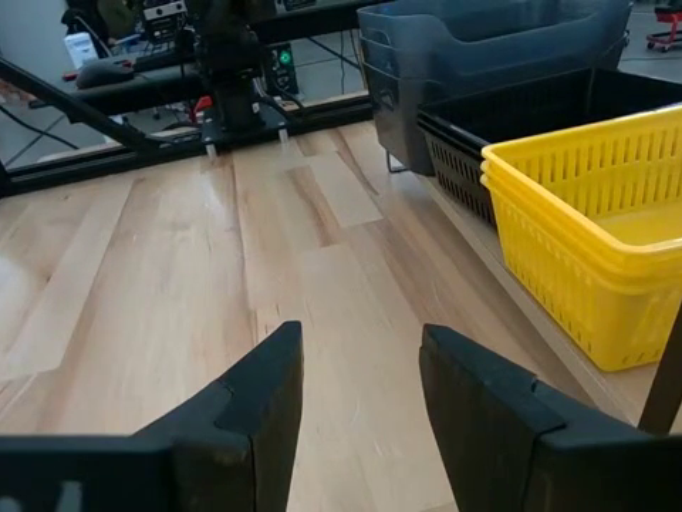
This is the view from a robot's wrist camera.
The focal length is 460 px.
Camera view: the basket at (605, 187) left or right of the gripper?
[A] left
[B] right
[B]
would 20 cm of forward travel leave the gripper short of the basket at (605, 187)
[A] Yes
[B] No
[B]
